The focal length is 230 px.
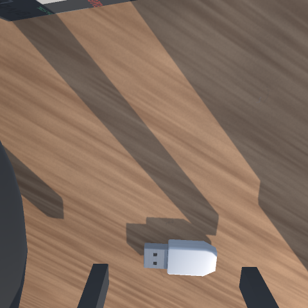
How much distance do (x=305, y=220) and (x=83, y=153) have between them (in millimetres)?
111

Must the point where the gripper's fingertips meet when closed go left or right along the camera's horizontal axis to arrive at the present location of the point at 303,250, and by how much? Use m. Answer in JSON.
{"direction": "right", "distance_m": 0.066}

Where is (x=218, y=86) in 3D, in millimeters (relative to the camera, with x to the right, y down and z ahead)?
(27, -28, 97)

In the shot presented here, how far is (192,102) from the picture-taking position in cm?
10.0

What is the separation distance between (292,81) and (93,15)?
0.275 feet

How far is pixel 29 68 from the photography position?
0.326ft

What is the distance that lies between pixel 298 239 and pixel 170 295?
0.244ft

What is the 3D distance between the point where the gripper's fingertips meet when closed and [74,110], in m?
0.089

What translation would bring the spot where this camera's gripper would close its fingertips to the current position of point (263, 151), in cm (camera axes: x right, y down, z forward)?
(3.9, -5.8, -0.8)

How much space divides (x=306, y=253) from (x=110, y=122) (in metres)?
0.118

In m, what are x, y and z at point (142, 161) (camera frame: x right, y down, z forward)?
(-0.006, 0.003, 0.109)

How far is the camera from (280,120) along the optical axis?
0.326 ft

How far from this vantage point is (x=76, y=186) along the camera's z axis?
0.115 metres

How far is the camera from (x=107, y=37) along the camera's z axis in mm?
94

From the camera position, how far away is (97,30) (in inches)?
3.68

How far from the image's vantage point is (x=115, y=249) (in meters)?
0.124

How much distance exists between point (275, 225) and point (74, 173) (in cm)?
10.1

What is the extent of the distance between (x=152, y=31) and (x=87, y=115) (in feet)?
0.144

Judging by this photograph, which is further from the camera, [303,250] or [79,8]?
[303,250]

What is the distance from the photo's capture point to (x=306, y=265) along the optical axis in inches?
4.74

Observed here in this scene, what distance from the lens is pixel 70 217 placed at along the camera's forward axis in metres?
0.120

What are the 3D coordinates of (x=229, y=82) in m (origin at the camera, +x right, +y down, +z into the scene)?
(0.031, -0.030, 0.096)
